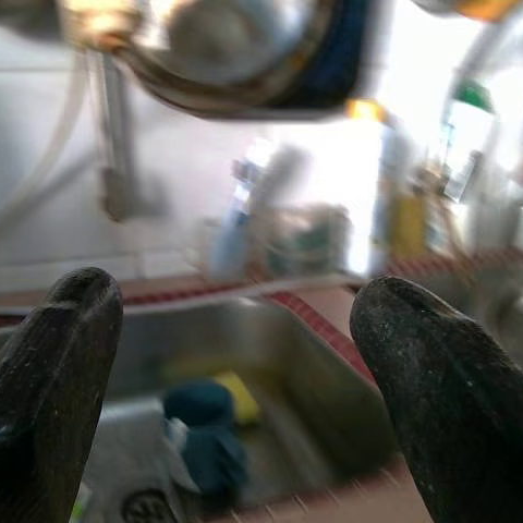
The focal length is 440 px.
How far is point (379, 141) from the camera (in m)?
0.55
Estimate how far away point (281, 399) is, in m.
0.55
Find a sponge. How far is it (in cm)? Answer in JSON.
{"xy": [245, 408], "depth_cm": 54.3}
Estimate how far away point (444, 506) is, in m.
0.07
